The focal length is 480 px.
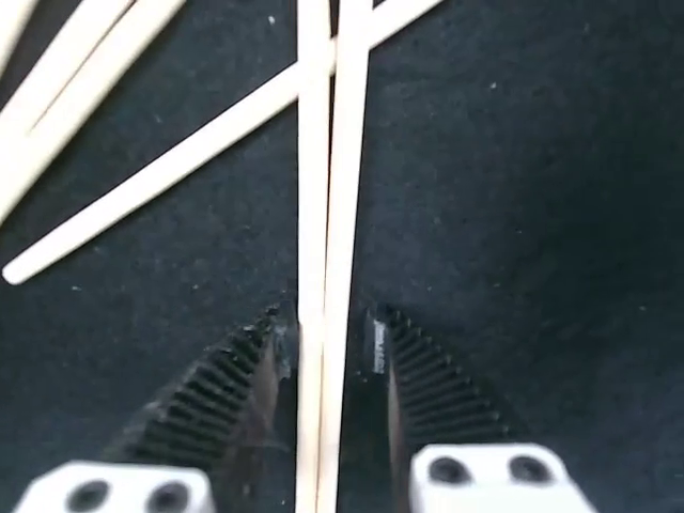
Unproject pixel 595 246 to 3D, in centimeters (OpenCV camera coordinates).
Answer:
(6.3, -0.1, 11.8)

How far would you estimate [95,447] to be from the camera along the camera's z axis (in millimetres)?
128

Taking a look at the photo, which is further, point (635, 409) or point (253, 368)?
point (635, 409)

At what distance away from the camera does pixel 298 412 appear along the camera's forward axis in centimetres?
13.1

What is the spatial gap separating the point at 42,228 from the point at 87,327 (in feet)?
0.08

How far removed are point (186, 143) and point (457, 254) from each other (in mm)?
66

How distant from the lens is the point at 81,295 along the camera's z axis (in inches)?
4.46

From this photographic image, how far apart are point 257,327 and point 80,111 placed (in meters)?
0.06

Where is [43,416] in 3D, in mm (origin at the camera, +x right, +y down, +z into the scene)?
(-74, 42, 124)

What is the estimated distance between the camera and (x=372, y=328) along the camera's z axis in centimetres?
11.7

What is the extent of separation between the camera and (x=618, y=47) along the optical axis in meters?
0.10

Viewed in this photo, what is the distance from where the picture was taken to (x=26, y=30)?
0.09 metres

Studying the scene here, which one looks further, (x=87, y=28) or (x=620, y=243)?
(x=620, y=243)

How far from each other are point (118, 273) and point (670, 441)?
159mm

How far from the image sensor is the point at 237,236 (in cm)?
11.1

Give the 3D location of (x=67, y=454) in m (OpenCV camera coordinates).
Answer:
(-0.071, 0.054, 0.128)

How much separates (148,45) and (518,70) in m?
0.08

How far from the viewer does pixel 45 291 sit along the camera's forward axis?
4.41 inches

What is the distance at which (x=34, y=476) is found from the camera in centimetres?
13.1
